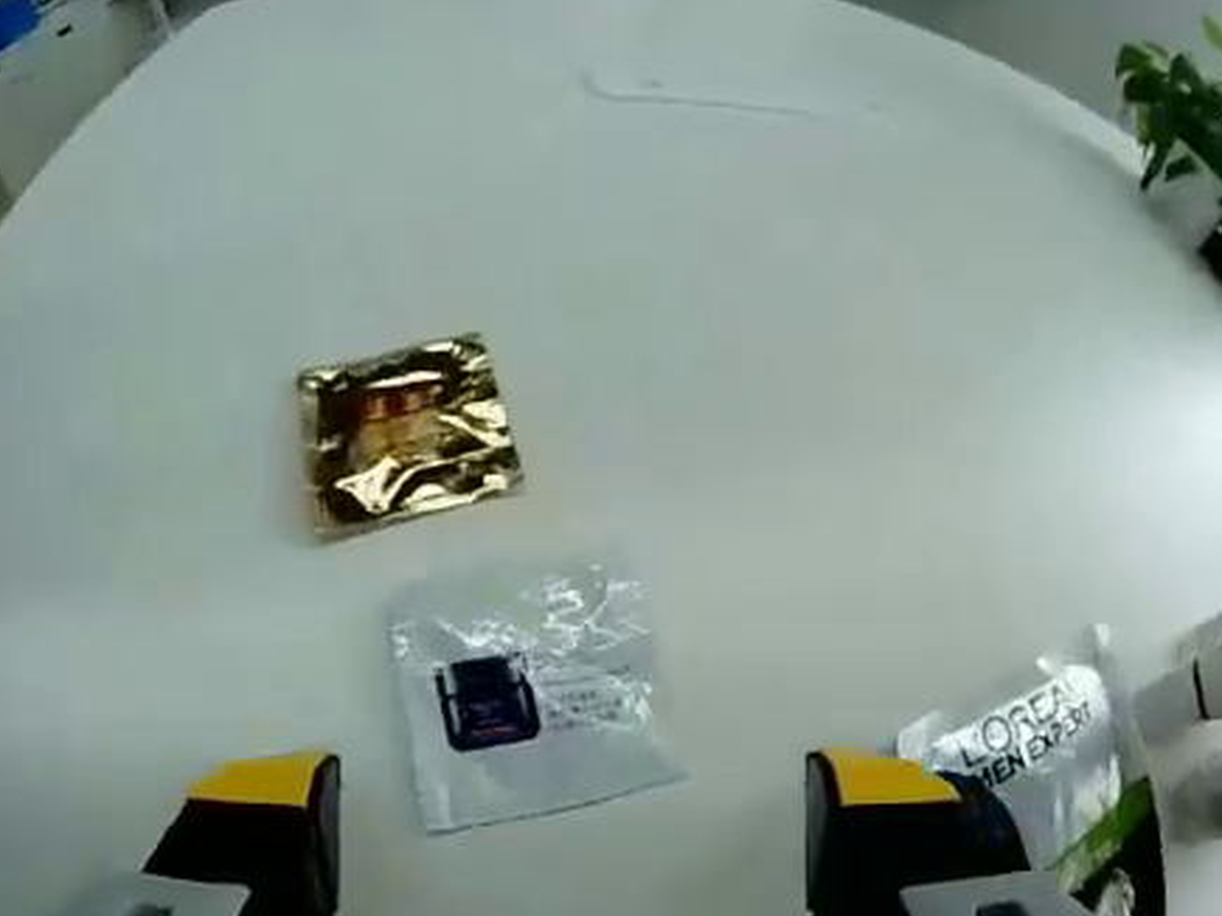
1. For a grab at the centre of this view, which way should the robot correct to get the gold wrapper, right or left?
left
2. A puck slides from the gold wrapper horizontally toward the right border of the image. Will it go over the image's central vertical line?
yes
